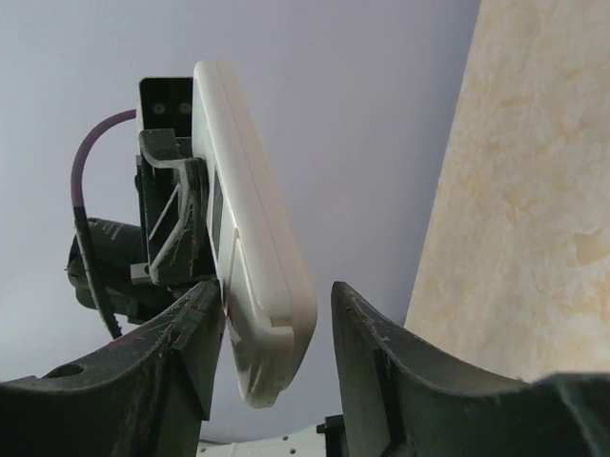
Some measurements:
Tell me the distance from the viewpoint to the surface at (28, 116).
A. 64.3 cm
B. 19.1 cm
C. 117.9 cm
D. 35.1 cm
A
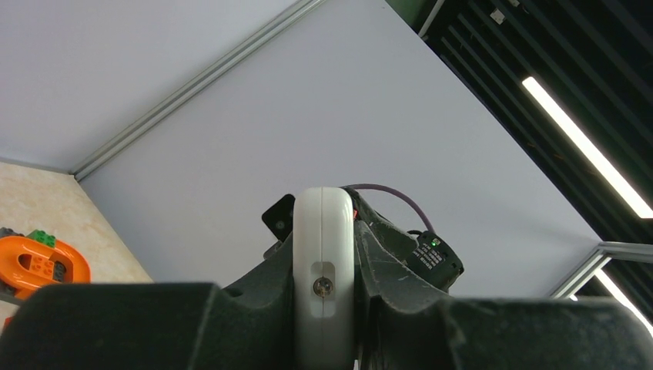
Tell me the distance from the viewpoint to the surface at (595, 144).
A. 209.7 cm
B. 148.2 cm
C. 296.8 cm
A
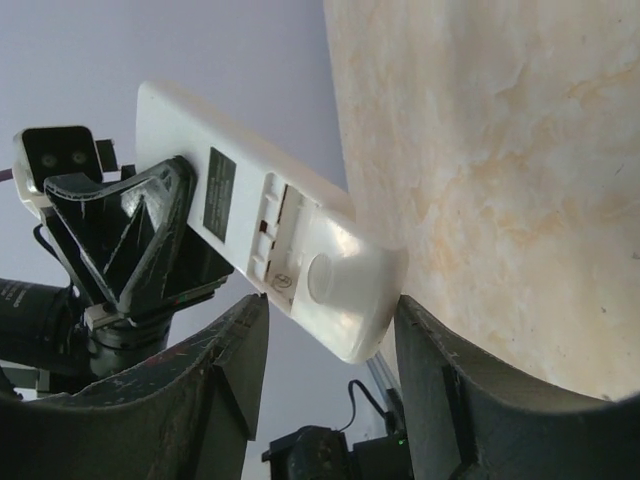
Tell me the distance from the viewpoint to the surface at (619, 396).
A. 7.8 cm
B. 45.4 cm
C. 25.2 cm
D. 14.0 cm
D
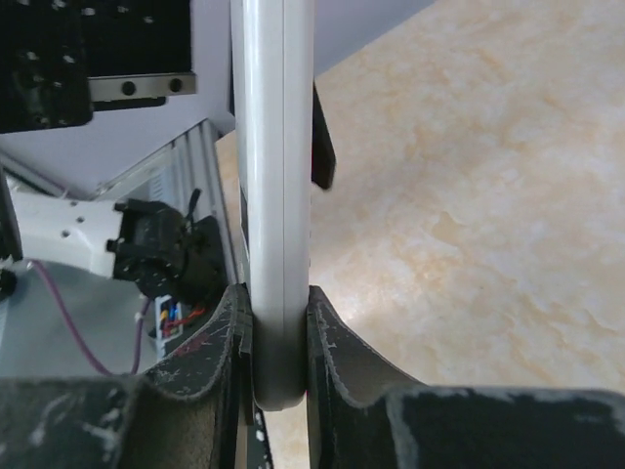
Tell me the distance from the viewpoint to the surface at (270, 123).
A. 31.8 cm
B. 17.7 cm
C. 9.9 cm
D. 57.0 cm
C
